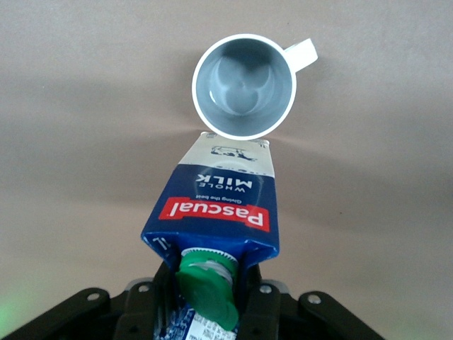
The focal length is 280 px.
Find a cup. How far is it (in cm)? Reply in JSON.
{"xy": [244, 77], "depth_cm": 29.7}
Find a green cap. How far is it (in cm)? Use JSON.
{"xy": [208, 292], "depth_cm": 12.1}
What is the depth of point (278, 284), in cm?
13.4
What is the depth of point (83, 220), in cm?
38.0
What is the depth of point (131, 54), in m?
0.299
